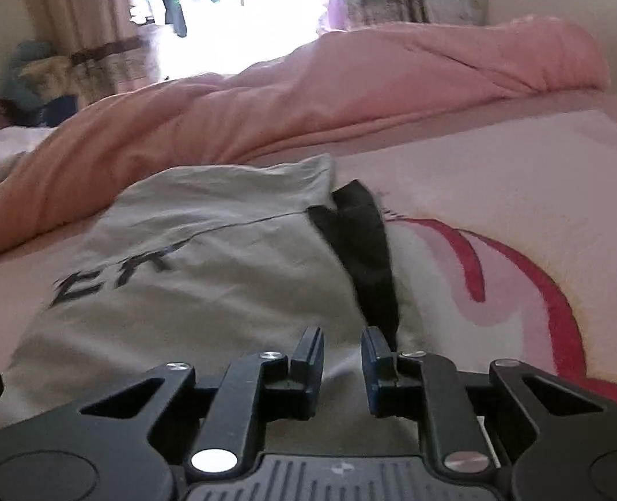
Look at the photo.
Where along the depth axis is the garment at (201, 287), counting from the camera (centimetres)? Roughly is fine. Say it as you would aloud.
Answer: Twenty-five centimetres.
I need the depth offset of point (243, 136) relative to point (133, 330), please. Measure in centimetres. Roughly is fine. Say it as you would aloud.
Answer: Forty-four centimetres.
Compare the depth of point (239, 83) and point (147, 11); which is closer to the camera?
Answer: Point (239, 83).
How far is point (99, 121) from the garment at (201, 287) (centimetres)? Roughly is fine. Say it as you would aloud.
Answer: Fifty-seven centimetres.
